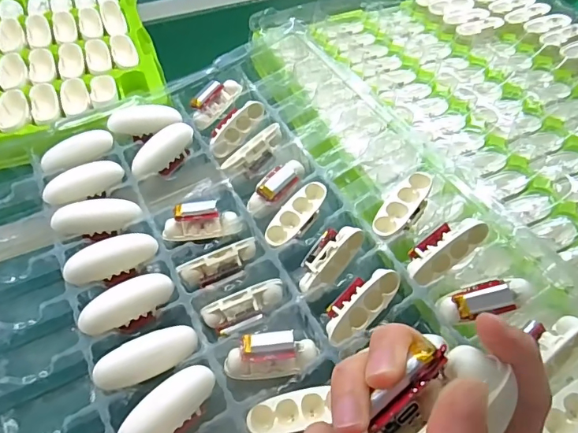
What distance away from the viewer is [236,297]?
1.053 ft

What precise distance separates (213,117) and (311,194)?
149 millimetres

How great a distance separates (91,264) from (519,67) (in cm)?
51.8

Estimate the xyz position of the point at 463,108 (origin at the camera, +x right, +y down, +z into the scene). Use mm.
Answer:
(189, -118, 482)

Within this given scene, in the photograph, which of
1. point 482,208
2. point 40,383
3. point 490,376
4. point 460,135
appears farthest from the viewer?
point 460,135

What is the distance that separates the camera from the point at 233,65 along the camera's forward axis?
46.1 centimetres

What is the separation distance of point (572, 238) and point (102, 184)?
15.97 inches

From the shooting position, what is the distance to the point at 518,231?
37.5 cm

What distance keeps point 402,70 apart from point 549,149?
0.18 metres

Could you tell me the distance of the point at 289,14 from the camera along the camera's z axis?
566 mm

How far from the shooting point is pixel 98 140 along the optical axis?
41.1cm

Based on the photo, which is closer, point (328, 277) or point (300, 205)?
point (328, 277)

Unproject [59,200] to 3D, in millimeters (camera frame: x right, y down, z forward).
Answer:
(-193, -14, 377)

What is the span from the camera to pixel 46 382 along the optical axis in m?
0.31

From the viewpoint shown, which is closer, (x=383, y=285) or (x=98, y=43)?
(x=383, y=285)

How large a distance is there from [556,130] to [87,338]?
0.47m

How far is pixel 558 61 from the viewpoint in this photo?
52.5cm

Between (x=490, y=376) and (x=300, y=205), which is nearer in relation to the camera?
(x=490, y=376)

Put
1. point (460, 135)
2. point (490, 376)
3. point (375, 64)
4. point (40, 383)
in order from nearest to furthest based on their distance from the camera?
point (490, 376) → point (40, 383) → point (460, 135) → point (375, 64)

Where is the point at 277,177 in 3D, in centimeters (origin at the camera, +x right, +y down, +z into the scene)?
(-0.9, -3.3, 37.4)

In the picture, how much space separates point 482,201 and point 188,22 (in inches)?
19.37

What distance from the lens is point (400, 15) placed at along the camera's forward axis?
611mm

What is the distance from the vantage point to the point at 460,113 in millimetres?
477
